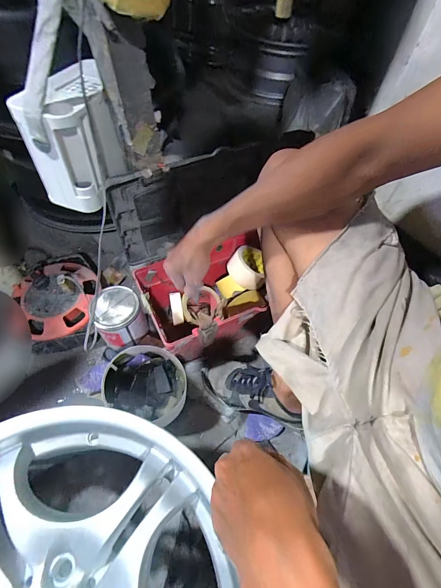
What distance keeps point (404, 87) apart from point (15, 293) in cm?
79.2

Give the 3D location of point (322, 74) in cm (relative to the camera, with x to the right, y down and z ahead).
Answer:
(33.2, -71.6, 97.7)

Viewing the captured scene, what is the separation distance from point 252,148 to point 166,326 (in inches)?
16.50

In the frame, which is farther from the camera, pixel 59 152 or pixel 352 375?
pixel 59 152

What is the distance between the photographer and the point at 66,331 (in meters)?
0.612

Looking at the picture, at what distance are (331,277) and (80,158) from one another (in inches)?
16.63

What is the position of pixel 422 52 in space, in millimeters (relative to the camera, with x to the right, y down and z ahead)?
(244, -291, 361)

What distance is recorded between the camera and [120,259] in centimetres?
82.1

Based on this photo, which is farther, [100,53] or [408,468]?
[100,53]

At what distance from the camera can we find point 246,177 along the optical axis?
588 millimetres

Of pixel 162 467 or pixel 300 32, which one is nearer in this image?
pixel 162 467

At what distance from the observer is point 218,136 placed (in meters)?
1.072

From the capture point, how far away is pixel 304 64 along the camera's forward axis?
947 mm

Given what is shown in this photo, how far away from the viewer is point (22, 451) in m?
0.389

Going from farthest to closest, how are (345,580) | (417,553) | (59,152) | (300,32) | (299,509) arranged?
1. (300,32)
2. (59,152)
3. (345,580)
4. (417,553)
5. (299,509)

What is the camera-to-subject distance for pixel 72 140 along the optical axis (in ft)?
1.454

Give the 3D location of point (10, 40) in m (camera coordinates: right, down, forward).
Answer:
(-0.359, -0.432, 0.508)

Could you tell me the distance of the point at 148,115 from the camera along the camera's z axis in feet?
1.482

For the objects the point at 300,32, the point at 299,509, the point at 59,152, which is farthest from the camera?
the point at 300,32

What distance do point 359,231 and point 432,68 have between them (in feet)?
0.676

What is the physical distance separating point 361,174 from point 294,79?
896mm

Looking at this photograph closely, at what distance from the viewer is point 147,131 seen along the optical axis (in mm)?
463

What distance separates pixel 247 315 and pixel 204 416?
0.757 feet
